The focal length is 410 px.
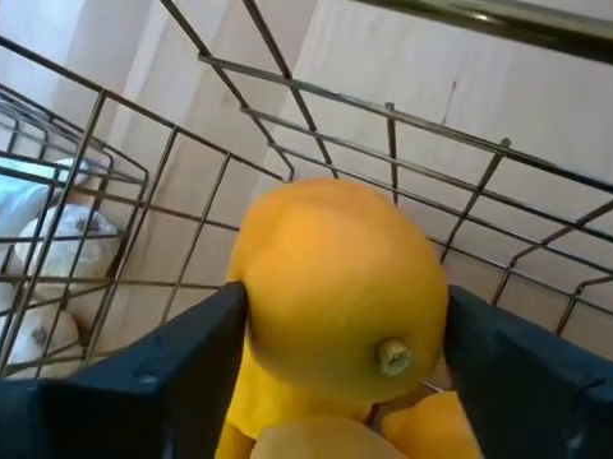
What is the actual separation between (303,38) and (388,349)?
0.553 feet

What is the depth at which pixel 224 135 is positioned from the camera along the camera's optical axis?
21.4cm

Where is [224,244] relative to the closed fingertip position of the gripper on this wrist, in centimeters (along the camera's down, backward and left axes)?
(-1.3, -9.9, 5.2)

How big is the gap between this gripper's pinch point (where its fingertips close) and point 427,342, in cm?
2.5

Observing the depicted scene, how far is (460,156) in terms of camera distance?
17.8 centimetres

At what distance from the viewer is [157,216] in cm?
22.2

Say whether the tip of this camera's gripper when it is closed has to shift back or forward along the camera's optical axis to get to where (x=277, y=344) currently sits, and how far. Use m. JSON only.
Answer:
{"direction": "back", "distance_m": 0.018}

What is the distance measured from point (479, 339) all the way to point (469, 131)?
121 millimetres

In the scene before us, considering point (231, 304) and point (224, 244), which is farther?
point (224, 244)

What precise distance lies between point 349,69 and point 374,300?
0.468 ft

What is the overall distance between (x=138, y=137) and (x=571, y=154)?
0.693ft

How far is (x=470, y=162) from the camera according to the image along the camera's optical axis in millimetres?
177

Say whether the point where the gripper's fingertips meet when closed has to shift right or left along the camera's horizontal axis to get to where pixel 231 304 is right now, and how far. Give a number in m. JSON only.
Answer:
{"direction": "left", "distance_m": 0.026}

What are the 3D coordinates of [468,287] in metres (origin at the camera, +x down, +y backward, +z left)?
(0.024, -0.174, -0.068)

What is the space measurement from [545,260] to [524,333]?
10.8cm

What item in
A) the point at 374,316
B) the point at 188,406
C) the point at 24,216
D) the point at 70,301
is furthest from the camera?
the point at 70,301

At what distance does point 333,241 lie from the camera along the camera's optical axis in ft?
0.300

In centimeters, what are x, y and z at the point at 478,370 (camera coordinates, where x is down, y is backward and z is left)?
(2.9, -8.3, -3.5)

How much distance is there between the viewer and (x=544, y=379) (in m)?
0.063

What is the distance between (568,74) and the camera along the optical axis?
0.168 metres

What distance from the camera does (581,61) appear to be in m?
0.166

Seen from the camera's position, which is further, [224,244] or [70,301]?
[70,301]

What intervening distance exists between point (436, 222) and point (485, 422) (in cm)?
10.9

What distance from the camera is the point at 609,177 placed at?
6.34 inches

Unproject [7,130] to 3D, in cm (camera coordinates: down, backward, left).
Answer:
(-6.3, -25.9, 18.9)

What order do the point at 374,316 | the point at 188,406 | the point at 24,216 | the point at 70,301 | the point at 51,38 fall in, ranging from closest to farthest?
the point at 188,406 → the point at 374,316 → the point at 24,216 → the point at 70,301 → the point at 51,38

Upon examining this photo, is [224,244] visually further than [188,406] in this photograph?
Yes
